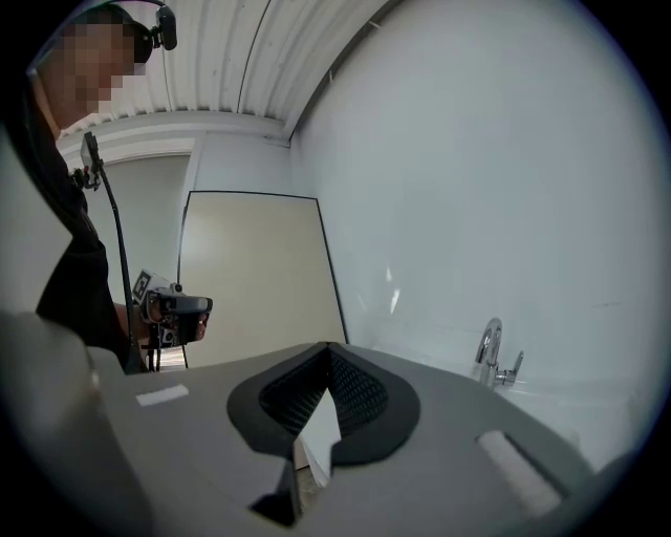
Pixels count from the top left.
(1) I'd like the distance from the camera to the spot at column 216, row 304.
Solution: Approx. 0.682 m.
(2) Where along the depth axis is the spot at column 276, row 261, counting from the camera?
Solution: Approx. 0.903 m.
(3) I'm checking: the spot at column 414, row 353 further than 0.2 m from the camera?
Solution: Yep.
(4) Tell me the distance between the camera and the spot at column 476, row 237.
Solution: Approx. 0.380 m.
